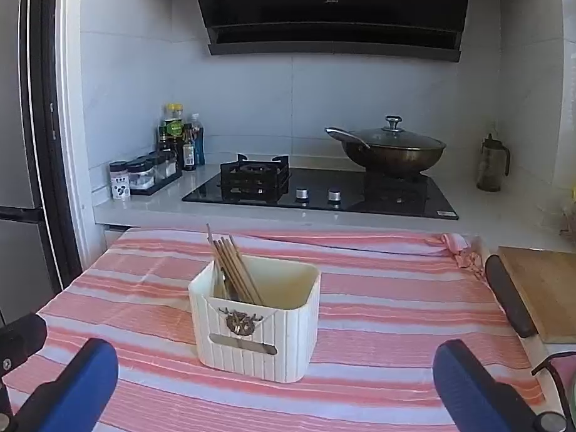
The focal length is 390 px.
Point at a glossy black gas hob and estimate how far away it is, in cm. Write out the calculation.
Pixel: (243, 181)
Edge pixels: (214, 177), (442, 193)
Size in pixels = √((442 − 214)² + (193 − 177)²) = 229 px
True size ≈ 70.3 cm
Depth = focal length × true size / size in pixels = 390 × 70.3 / 229 = 119.7 cm
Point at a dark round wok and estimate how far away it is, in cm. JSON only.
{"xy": [390, 151], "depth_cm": 96.6}
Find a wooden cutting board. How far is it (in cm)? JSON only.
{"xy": [567, 300], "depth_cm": 49.5}
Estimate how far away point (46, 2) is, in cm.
74.8
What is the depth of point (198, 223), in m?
0.95
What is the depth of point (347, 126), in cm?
136.3
